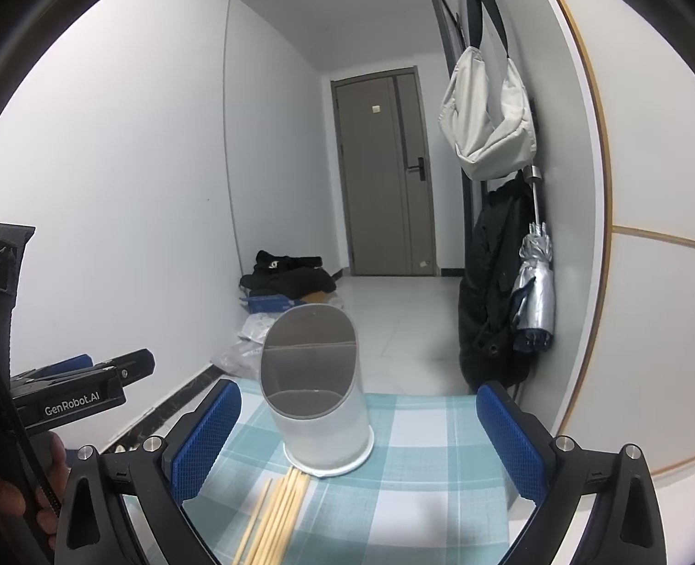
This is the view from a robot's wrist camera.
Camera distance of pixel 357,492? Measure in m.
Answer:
0.247m.
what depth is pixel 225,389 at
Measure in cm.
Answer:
9.5cm.
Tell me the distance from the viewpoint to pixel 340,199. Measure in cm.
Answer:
264.2cm.
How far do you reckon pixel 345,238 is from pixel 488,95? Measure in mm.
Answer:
2333mm.
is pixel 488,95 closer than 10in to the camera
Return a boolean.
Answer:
False
